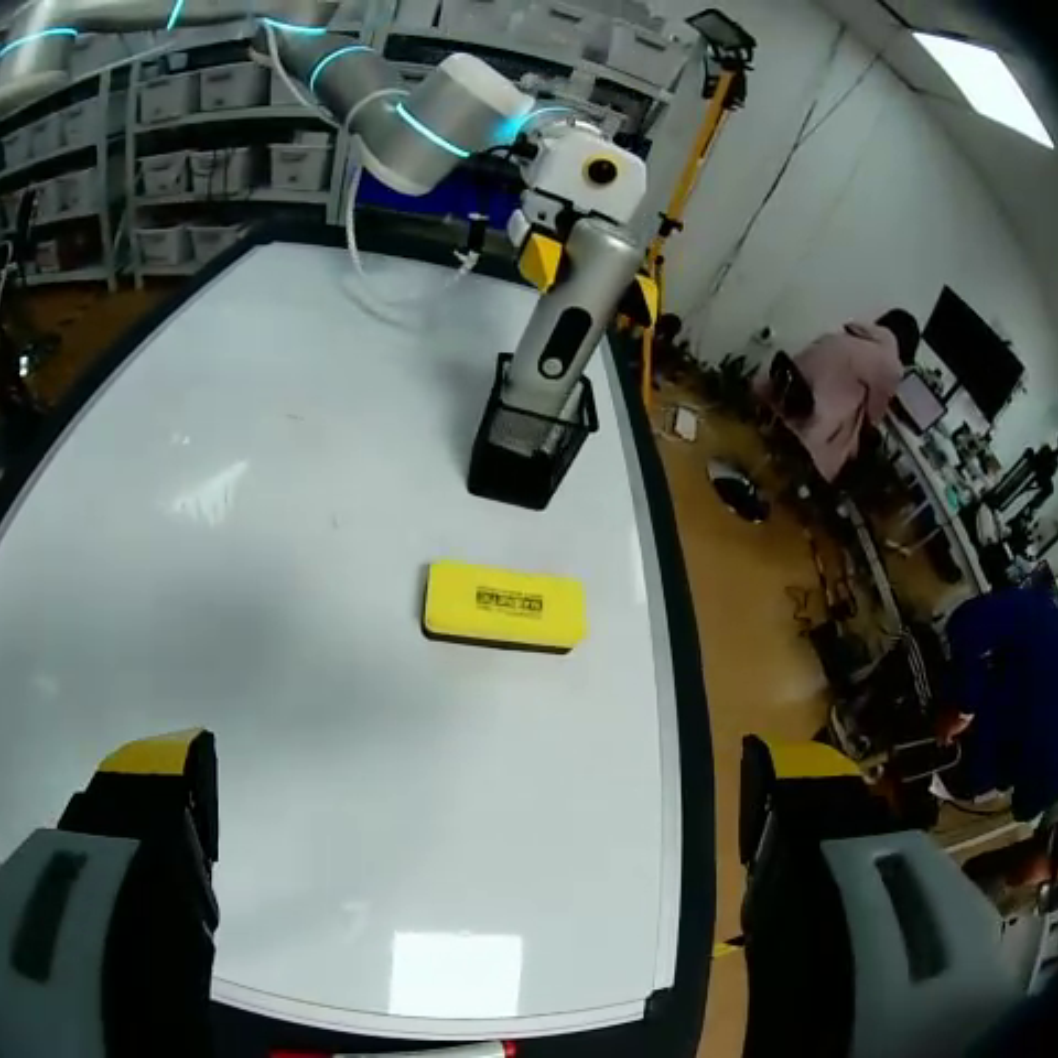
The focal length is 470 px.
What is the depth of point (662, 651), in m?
0.34
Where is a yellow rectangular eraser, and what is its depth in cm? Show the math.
Position in the image: (474, 605)
Opposite edges: (427, 597), (584, 620)
Size in the image = √((584 − 427)² + (620 − 597)²) = 159 px
Physical size ≈ 10.8 cm
Depth = focal length × physical size ÷ size in the image = 470 × 10.8 ÷ 159 = 31.9 cm
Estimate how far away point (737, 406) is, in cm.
243.9
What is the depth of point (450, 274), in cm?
65.0
